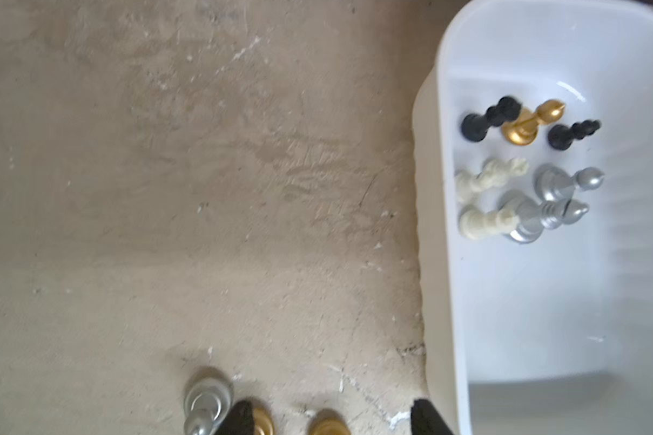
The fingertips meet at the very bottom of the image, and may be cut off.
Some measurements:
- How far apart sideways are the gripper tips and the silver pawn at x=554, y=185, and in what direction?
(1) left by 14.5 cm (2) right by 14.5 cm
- 2
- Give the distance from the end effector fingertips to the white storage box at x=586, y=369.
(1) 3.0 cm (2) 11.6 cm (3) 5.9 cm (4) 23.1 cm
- 4
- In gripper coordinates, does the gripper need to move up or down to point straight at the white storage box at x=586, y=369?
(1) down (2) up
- 1
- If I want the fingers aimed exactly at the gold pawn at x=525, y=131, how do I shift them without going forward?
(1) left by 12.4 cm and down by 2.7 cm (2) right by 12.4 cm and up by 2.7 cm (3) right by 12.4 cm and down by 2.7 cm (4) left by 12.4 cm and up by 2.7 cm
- 2
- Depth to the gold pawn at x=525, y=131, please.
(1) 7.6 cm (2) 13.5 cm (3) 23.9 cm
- 3
